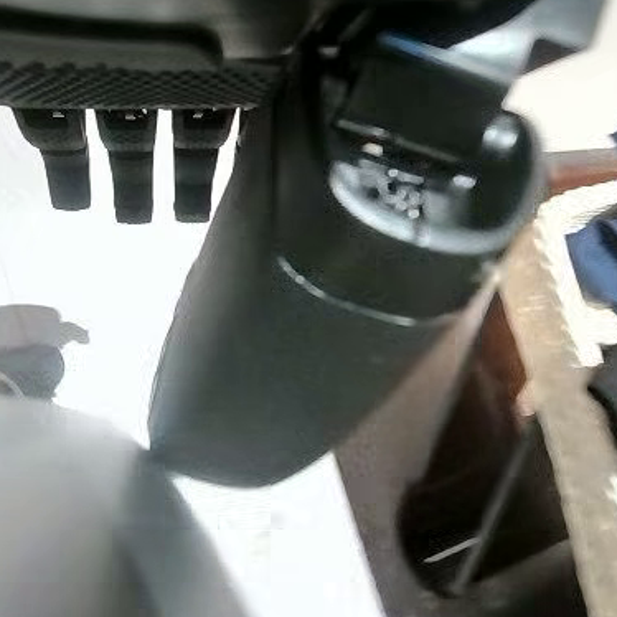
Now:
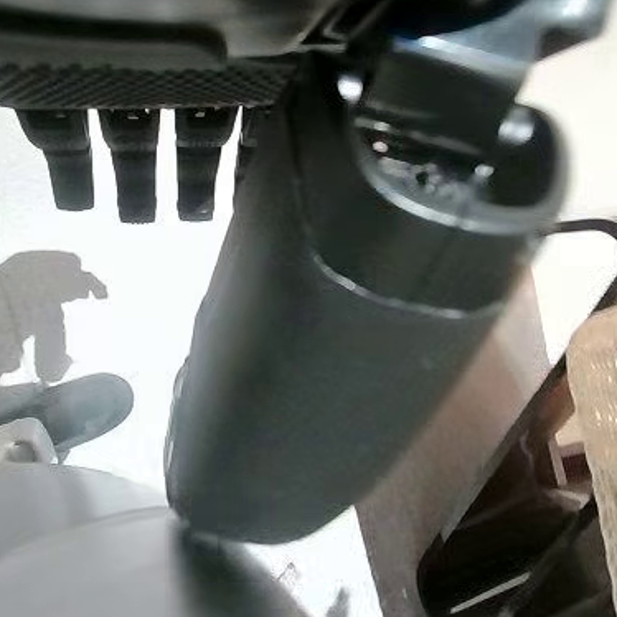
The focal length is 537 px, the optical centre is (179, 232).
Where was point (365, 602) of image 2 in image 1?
[348, 551]
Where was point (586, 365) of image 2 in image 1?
[514, 264]
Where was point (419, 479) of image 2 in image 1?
[391, 434]
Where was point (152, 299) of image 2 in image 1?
[137, 269]
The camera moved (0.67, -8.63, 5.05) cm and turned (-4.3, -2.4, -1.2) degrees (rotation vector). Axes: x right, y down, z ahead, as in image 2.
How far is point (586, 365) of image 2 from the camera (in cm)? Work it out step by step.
In image 1: (514, 264)
Lens distortion: small
Corrected for the turn = (514, 264) rotated by (4.3, 2.4, 1.2) degrees = (545, 231)
Disparity in y = 231 − 365 = -134 px
Pixels from centre = 231 − 232 = -1 px
Depth = (focal length × move down − pixels from centre × move ahead) / disparity = (537 × (-8.63) − (-1) × 5.05) / (-134) = (-4634.31 − (-5.05)) / (-134) = -4629.26 / (-134) = 34.5 cm
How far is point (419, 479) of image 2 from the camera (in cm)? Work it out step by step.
In image 1: (391, 434)
Lens distortion: small
Corrected for the turn = (391, 434) rotated by (4.3, 2.4, 1.2) degrees = (408, 397)
Disparity in y = 397 − 479 = -82 px
Pixels from centre = 397 − 232 = 165 px
Depth = (focal length × move down − pixels from centre × move ahead) / disparity = (537 × (-8.63) − 165 × 5.05) / (-82) = (-4634.31 − 833.25) / (-82) = -5467.56 / (-82) = 66.7 cm
